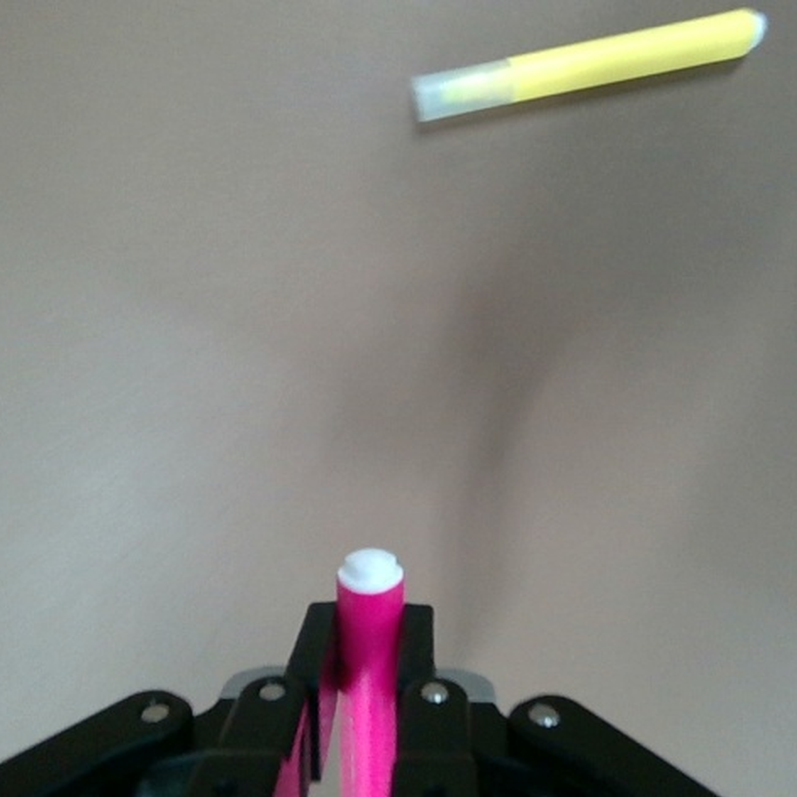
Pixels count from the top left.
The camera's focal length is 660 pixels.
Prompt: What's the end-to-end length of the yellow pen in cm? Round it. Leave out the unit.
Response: 13

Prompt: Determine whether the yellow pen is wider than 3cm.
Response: No

